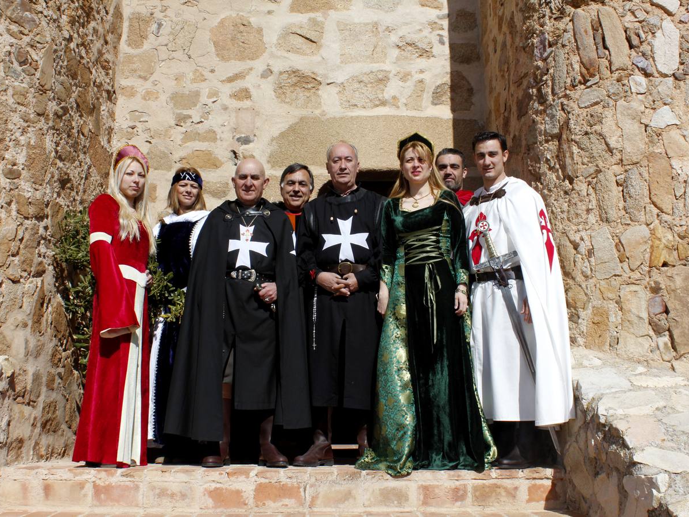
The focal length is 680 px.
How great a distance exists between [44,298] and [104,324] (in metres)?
0.52

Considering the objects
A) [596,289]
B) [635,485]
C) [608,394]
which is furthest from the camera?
[596,289]

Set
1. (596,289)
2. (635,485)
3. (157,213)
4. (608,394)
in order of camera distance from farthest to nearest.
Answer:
(157,213), (596,289), (608,394), (635,485)

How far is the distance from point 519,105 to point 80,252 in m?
2.82

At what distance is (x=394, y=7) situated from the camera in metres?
5.33

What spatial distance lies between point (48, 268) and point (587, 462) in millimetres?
2874

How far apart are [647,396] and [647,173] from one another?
122cm

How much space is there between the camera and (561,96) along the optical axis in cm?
382

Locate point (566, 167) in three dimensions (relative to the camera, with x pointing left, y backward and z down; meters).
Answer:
(-1.23, -3.75, -0.50)

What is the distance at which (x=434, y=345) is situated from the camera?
335 cm

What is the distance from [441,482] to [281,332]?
1048 mm

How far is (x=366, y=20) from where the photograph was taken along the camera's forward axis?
5.30m

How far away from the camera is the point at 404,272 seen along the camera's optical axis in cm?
345

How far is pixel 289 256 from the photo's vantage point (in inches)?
139

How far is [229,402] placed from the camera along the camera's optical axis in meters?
3.49

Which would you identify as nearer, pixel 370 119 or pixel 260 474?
pixel 260 474

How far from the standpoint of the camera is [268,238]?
11.7ft

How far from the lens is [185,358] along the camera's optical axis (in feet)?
11.1

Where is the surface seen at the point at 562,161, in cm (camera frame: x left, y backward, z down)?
(-122, -378, -54)

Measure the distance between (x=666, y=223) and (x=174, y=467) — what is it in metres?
2.71

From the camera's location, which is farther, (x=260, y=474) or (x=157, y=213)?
(x=157, y=213)

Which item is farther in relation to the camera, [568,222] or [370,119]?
[370,119]

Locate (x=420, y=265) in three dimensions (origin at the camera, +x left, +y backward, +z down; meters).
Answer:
(-0.38, -3.43, 0.04)
